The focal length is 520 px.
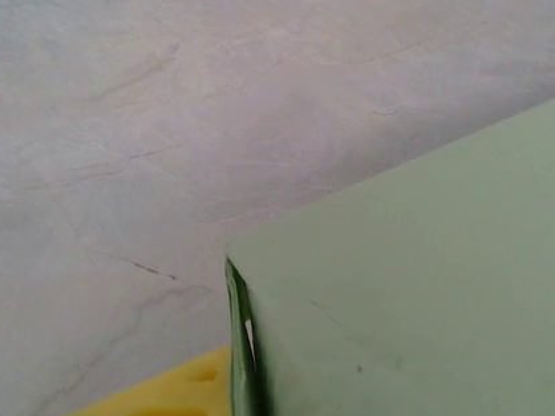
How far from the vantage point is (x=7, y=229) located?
202mm

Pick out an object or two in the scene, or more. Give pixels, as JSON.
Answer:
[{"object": "paper box", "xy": [491, 302]}]

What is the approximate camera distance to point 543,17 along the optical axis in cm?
27.4

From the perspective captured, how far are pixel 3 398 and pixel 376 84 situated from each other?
19.5 centimetres

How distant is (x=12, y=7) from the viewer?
0.309 m

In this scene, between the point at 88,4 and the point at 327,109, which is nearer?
the point at 327,109

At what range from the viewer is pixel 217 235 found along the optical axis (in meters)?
0.195

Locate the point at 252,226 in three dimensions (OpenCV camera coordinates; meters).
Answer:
(-0.009, 0.007, 0.197)

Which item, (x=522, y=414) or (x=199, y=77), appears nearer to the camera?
(x=522, y=414)

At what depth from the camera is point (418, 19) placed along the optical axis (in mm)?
278

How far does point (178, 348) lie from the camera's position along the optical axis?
0.168 meters

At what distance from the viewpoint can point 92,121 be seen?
23.9 centimetres

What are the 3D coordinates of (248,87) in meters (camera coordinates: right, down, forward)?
(-0.014, -0.059, 0.250)

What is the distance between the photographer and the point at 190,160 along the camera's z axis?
221 millimetres

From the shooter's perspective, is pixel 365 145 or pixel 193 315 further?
pixel 365 145

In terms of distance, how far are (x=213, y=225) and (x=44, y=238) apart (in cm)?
6.5

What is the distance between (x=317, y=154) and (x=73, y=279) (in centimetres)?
10.7

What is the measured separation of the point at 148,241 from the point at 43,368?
0.055m
